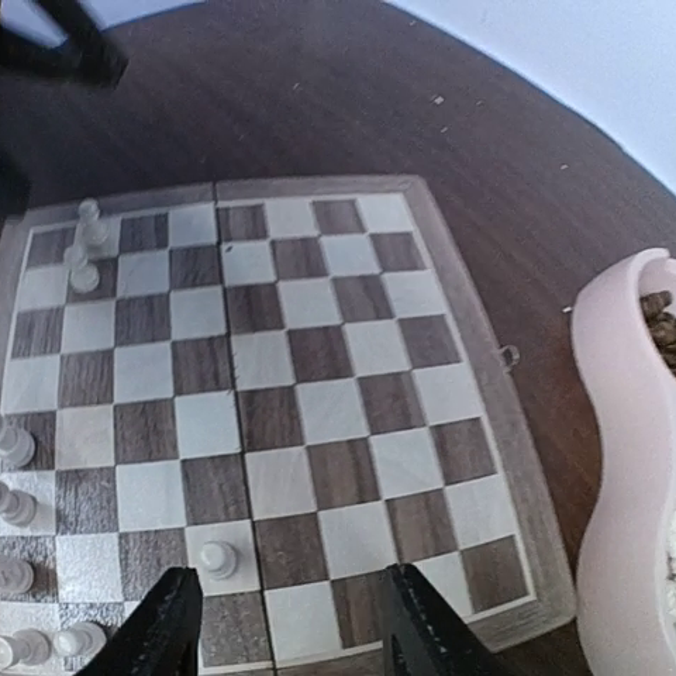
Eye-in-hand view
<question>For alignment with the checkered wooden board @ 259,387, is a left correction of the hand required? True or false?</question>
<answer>true</answer>
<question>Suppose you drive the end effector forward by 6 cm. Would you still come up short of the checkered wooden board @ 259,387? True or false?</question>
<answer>true</answer>
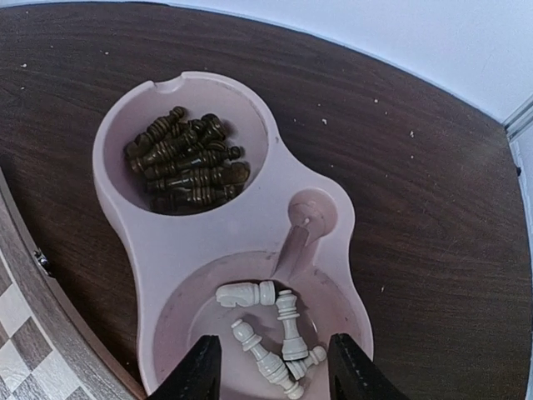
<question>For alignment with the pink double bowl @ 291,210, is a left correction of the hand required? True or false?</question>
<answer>false</answer>
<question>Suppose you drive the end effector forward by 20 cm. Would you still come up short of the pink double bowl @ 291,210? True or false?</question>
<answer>false</answer>
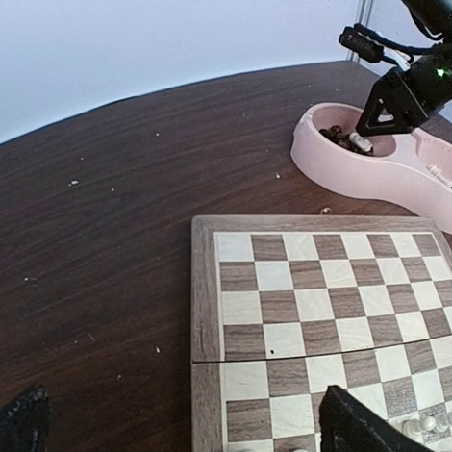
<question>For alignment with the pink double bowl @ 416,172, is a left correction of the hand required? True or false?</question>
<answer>false</answer>
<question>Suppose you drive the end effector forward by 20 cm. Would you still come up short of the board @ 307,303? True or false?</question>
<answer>false</answer>
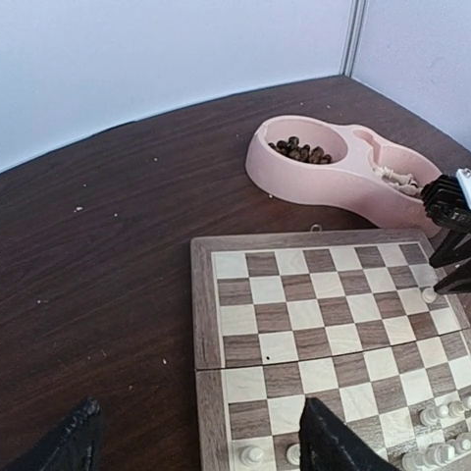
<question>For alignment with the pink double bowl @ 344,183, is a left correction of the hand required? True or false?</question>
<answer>false</answer>
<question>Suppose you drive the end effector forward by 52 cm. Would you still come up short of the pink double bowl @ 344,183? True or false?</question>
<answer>false</answer>
